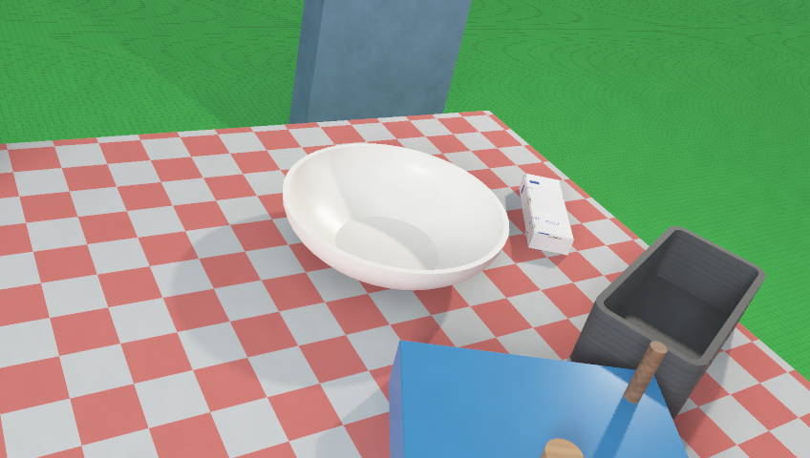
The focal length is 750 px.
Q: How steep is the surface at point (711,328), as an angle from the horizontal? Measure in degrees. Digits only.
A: 0
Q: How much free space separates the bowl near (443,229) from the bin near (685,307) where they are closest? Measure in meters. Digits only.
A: 0.05
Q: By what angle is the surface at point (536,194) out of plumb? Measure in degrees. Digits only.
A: 90
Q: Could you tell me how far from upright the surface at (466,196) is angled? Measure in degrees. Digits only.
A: 30
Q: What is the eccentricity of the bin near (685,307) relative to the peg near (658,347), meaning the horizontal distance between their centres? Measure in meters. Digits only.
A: 0.08
